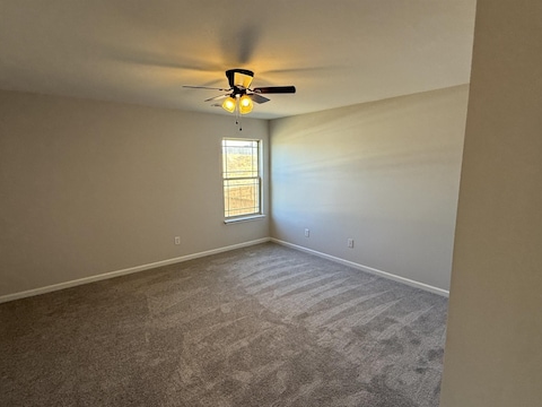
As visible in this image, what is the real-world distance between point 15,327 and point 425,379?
359 centimetres

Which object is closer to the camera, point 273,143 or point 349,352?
point 349,352

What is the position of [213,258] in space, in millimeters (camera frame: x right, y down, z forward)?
(-924, 884, 4680)

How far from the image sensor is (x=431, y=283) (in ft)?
11.5

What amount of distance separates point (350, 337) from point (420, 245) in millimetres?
1614

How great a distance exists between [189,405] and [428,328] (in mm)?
2187

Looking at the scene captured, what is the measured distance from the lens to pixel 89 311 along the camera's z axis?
3031 millimetres

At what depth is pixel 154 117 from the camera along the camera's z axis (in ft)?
13.2

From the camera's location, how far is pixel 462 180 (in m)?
0.85

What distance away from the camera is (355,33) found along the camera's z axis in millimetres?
1769

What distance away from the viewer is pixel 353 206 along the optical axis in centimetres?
420

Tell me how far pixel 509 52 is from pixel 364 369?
220 centimetres

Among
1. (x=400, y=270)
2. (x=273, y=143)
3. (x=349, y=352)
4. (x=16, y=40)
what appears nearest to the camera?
(x=16, y=40)

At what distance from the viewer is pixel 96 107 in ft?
11.8

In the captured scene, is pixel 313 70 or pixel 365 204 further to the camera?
pixel 365 204

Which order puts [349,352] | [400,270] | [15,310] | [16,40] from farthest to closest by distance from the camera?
[400,270] > [15,310] > [349,352] > [16,40]

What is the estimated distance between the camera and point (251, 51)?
2.05m

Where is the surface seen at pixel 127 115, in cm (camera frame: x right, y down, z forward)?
(-191, -116, 382)

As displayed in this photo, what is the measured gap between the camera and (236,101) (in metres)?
2.61

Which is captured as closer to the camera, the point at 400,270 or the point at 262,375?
the point at 262,375

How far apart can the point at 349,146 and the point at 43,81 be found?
11.8ft

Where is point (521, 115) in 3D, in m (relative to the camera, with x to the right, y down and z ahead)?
(0.61, -0.21, 0.72)

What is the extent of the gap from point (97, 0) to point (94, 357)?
8.11ft
